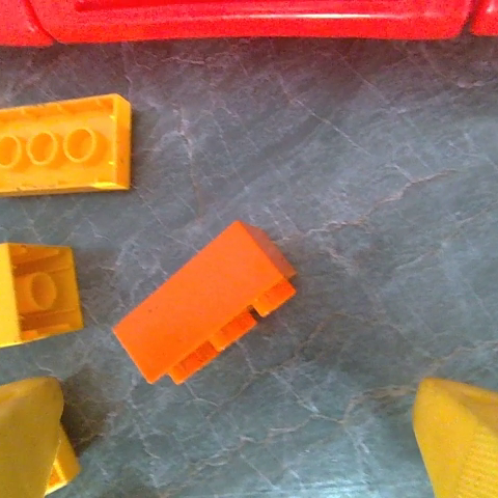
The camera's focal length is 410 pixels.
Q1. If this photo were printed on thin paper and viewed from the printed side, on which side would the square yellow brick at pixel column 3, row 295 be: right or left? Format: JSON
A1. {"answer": "left"}

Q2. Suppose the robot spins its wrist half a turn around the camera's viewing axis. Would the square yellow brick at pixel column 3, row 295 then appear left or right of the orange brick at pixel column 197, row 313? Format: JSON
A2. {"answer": "right"}

